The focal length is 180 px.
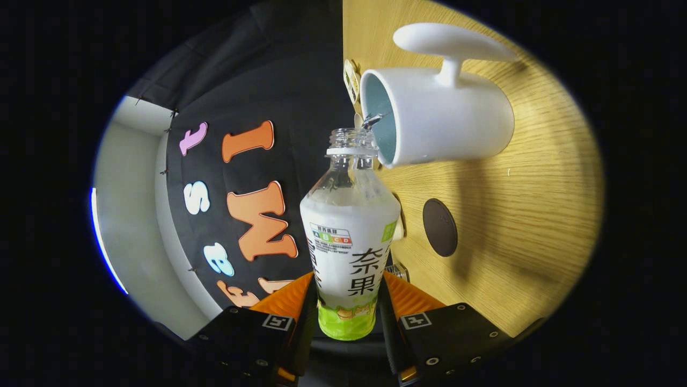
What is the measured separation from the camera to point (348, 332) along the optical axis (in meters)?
0.112

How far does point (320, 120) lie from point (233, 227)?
60.6 centimetres

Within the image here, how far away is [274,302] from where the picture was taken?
0.088 m

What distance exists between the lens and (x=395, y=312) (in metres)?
0.079

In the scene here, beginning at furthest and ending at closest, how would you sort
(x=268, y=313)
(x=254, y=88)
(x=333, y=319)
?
(x=254, y=88) > (x=333, y=319) > (x=268, y=313)

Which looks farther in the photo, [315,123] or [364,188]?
[315,123]

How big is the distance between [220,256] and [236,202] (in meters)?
0.338

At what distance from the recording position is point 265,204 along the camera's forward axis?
0.609 m

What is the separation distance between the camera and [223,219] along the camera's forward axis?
0.614 m

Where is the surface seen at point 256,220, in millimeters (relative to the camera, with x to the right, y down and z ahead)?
(-361, 90, 613)

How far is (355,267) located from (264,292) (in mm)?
829

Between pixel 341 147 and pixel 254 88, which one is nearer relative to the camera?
pixel 341 147

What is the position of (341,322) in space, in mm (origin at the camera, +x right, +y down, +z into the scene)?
(-6, 114, 110)

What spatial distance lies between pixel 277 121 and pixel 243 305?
1059 mm

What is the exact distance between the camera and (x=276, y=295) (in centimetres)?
9.6

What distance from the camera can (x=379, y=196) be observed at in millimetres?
88

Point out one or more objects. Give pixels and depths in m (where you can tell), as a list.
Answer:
- bottle (349,242): 0.083 m
- cup (445,117)
- bench (536,225)

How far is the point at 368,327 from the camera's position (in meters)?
0.122
